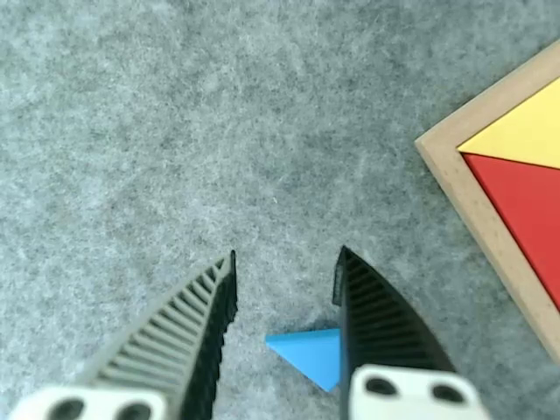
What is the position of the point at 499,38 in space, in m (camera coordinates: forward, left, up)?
(0.153, -0.085, 0.067)

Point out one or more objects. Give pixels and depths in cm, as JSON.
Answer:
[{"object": "light blue triangle", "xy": [311, 355], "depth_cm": 16.1}]

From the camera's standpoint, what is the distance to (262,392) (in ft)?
0.564

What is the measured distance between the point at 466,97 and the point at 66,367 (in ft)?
0.652

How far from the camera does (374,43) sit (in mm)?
152

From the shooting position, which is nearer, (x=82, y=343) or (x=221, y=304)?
(x=221, y=304)

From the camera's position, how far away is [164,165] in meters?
0.156

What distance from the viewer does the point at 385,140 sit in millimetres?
158

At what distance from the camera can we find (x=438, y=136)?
149 millimetres

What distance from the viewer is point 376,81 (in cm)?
15.4

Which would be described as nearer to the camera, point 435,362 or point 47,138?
point 435,362

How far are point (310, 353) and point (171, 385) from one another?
0.094m

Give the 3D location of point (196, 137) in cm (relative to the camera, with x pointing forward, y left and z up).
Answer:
(15.5, 3.3, 2.9)

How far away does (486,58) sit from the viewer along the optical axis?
0.154 m

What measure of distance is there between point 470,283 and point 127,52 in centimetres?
16.6

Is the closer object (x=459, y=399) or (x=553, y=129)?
(x=459, y=399)

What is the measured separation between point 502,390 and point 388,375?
0.137 m

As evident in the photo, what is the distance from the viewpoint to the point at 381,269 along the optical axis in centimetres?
16.5
